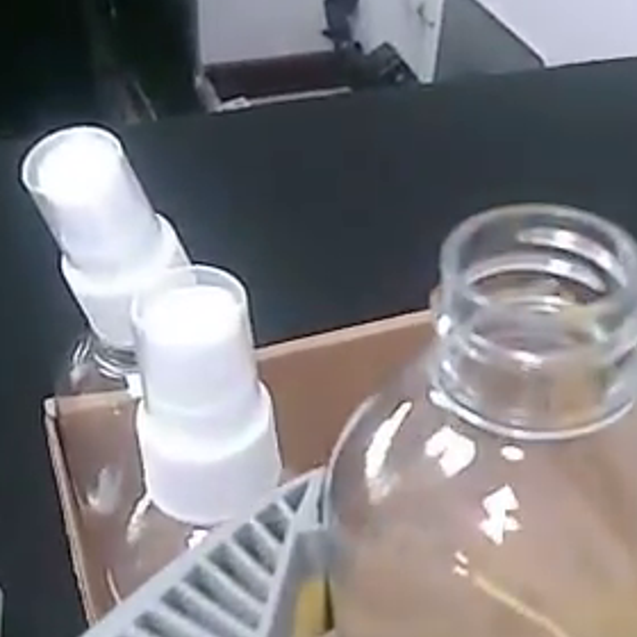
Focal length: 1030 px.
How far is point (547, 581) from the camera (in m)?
0.099
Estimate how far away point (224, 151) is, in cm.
46.4
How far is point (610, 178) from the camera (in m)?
0.479
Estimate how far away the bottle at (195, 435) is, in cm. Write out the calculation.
True size ≈ 2.4 cm
Edge pixels: (137, 430), (275, 444)
Size in the image = √((275 − 137)² + (444 − 430)²) = 139 px
Depth = focal length × true size / size in the image = 1030 × 2.4 / 139 = 17.8 cm
